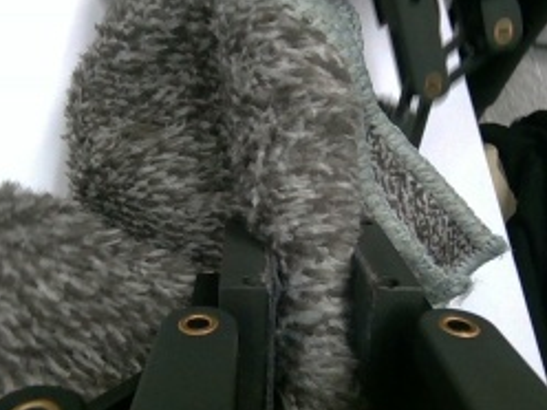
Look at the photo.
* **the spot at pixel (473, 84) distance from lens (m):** 0.437
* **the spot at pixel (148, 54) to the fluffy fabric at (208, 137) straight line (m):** 0.021
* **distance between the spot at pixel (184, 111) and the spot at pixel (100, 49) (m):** 0.024
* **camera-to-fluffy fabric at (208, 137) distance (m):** 0.102
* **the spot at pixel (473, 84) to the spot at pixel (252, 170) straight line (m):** 0.410
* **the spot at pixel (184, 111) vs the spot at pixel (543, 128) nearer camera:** spot at pixel (184, 111)
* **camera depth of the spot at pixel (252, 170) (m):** 0.084
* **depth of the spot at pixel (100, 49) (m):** 0.105
